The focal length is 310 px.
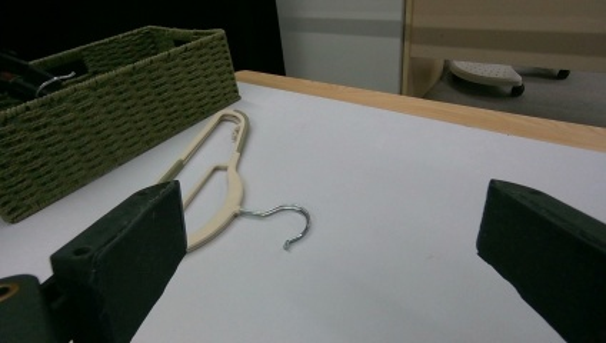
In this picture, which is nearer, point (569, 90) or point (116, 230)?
point (116, 230)

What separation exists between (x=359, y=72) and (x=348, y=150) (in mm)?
1348

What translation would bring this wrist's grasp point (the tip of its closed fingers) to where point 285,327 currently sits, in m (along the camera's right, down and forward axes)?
(-0.021, 0.109, 0.115)

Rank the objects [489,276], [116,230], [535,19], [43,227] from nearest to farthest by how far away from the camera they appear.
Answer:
[116,230]
[489,276]
[43,227]
[535,19]

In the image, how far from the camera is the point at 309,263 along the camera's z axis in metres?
0.269

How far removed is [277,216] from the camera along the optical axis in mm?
321

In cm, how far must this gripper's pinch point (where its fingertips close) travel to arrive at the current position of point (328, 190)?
23.1

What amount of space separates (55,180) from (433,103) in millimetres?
550

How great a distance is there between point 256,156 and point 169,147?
14.9 cm

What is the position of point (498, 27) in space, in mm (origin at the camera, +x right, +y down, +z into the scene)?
(758, -556, 1193)

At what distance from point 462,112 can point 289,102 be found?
0.276 meters

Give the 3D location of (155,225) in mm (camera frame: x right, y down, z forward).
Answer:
(-36, 13, 76)

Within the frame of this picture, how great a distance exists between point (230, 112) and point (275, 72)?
1.229 metres

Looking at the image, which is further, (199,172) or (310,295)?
(199,172)

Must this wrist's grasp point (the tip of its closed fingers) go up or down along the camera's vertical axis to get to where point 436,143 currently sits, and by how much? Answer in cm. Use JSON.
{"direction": "up", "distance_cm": 4.1}

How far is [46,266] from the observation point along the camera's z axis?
1.011 ft

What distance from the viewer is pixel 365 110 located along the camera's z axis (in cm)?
47.5

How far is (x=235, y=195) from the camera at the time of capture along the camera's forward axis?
1.153 feet

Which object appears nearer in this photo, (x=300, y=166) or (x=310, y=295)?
(x=310, y=295)

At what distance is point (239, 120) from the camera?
0.489m

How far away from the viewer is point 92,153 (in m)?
0.408

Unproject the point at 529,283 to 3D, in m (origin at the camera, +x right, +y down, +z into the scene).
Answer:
(0.056, 0.028, 0.076)

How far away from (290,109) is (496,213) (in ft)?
1.475

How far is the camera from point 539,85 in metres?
1.717

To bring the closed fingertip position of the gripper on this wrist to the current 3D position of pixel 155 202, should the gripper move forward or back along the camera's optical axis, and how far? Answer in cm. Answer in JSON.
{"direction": "back", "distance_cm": 3.6}

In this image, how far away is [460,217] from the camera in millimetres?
286

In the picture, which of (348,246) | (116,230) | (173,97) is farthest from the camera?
(173,97)
